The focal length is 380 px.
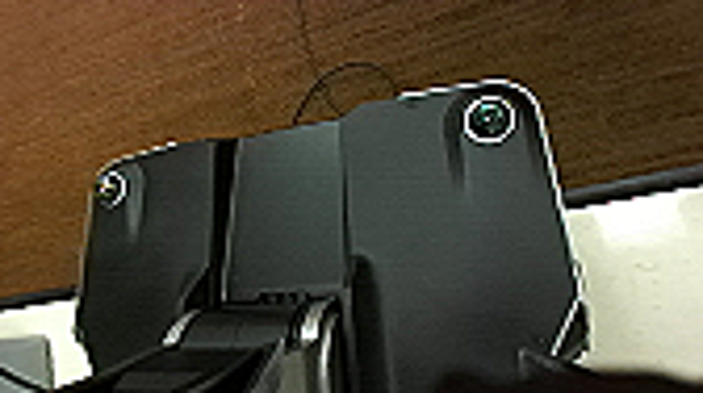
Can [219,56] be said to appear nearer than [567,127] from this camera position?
No

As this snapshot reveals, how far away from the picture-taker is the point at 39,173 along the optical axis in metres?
1.014

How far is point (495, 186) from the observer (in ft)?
1.338

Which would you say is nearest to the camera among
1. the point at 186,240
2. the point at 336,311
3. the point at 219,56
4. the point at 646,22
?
the point at 336,311

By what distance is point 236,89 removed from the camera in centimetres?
83.6

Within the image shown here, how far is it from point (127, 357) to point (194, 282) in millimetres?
128

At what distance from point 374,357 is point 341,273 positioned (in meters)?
0.102

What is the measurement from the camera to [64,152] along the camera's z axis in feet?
3.242

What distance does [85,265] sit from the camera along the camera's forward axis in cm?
54.9

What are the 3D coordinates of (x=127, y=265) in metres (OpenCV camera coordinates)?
(-0.313, 0.098, 0.530)

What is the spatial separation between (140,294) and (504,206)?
47.8cm

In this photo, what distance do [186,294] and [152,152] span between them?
22.1 cm

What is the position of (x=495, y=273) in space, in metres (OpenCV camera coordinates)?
(0.151, 0.081, 0.394)

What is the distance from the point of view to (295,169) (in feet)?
1.678

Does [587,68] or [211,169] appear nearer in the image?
[211,169]

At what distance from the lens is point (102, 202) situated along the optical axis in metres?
0.566

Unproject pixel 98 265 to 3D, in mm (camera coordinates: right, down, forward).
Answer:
(-366, 101, 547)

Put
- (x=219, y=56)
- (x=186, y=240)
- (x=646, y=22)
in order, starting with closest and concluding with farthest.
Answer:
(x=186, y=240) → (x=646, y=22) → (x=219, y=56)

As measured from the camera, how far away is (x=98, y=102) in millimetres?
968

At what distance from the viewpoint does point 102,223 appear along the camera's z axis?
0.561 m

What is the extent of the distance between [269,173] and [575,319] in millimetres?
395

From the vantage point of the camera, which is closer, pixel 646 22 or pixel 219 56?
pixel 646 22

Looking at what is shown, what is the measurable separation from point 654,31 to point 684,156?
0.213 meters
